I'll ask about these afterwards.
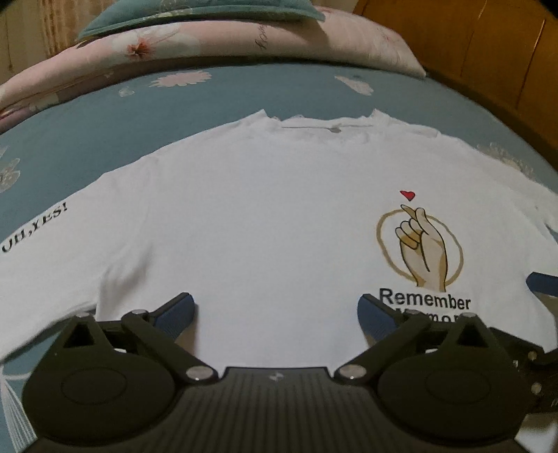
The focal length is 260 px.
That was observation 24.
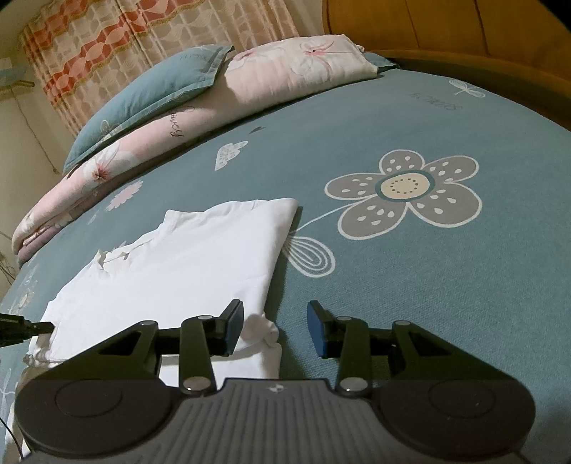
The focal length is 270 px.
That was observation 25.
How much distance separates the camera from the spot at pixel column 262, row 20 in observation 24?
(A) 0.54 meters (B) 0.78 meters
(A) 0.54 meters
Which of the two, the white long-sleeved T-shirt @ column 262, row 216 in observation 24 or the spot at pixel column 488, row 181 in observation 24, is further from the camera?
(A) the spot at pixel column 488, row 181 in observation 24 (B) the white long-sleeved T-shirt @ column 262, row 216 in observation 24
(A) the spot at pixel column 488, row 181 in observation 24
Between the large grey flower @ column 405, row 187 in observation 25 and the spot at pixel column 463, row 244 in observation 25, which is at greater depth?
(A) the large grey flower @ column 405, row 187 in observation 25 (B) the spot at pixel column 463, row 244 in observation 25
(A) the large grey flower @ column 405, row 187 in observation 25
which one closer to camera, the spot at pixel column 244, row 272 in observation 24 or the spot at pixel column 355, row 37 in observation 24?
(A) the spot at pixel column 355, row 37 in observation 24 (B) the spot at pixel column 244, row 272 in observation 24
(B) the spot at pixel column 244, row 272 in observation 24
